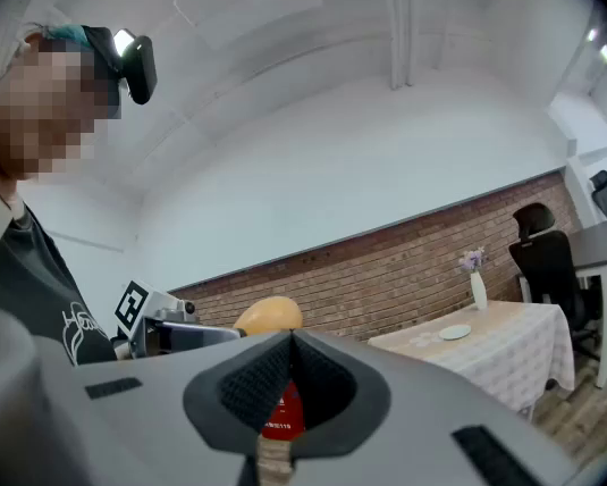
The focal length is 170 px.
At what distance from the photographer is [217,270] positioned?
1417mm

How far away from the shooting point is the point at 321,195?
1.302 m

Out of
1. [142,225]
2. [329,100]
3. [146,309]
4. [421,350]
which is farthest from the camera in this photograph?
[142,225]

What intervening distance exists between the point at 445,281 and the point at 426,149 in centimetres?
104.0

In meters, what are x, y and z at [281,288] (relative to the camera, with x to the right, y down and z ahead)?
(-0.174, 0.377, 1.364)

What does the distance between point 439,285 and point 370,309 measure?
537 mm

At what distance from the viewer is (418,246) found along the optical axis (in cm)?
115.2

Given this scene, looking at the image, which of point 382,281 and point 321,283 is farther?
point 321,283

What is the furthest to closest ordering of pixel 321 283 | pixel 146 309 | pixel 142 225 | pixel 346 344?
pixel 142 225
pixel 321 283
pixel 146 309
pixel 346 344

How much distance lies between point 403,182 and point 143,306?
1.467 meters

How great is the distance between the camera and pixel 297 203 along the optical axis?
1343 mm

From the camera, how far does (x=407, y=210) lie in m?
1.101

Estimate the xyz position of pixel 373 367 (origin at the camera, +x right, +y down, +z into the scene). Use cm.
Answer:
(3.1, 5.3, 6.1)

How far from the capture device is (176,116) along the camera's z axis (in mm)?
1416

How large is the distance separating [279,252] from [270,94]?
1.762m

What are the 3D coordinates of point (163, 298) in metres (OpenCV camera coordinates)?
(-0.181, 0.072, 0.178)

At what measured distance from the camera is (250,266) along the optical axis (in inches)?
53.04

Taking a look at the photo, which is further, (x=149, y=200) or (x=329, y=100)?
(x=149, y=200)

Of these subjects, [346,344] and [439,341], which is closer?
[346,344]

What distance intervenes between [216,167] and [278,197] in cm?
99.1

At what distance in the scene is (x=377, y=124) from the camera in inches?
52.01

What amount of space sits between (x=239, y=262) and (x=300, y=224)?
0.597 metres

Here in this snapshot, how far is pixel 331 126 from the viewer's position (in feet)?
4.718
